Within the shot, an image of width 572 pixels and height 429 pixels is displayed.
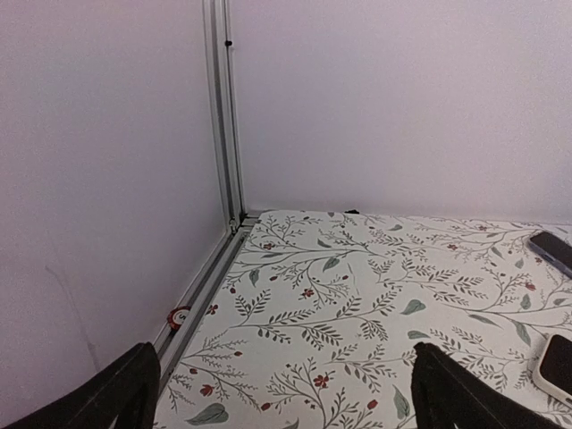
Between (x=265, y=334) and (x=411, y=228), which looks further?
(x=411, y=228)

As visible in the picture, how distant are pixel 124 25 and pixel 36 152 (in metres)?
0.16

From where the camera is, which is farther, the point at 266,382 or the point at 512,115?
the point at 512,115

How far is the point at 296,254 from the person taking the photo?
0.40 metres

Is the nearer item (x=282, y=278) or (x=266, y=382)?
(x=266, y=382)

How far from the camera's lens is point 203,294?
358mm

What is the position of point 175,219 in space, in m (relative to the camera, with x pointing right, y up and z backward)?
(-0.137, -0.011, -0.374)

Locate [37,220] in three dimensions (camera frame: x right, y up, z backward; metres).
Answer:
(-0.177, -0.007, -0.171)

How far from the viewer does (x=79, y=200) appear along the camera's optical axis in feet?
0.70

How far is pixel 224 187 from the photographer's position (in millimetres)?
511

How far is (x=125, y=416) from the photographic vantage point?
0.07m

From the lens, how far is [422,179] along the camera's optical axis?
0.46m

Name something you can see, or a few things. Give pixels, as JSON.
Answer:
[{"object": "metal rail", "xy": [201, 286]}, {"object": "back phone", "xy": [551, 251]}]

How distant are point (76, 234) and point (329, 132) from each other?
37.3cm

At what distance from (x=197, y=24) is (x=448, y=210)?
495 mm

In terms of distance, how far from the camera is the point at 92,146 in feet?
0.73

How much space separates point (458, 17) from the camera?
33.5 centimetres

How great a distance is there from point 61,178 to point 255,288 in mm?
233
